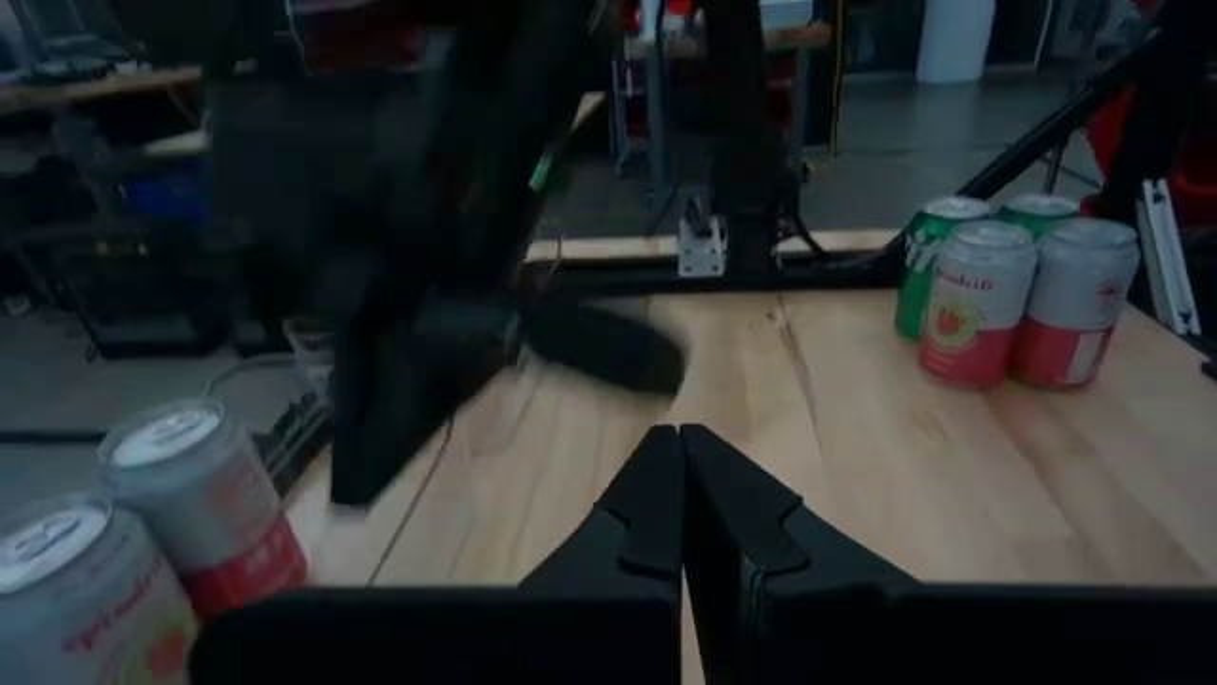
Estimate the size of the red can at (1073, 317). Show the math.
Real span ~ 12.8 cm
Opposite edges: (1057, 386), (1097, 220)
Span in the image = sqrt((1097 - 1057)**2 + (386 - 220)**2) = 171 px
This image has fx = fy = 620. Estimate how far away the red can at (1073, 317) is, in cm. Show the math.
Distance = focal length * real span / span in the image = 620 * 12.8 / 171 = 46.4 cm
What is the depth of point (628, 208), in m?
3.46
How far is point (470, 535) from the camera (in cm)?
39.9
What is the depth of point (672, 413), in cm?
50.0
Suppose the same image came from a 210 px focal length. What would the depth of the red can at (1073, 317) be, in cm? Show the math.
Distance = focal length * real span / span in the image = 210 * 12.8 / 171 = 15.7 cm
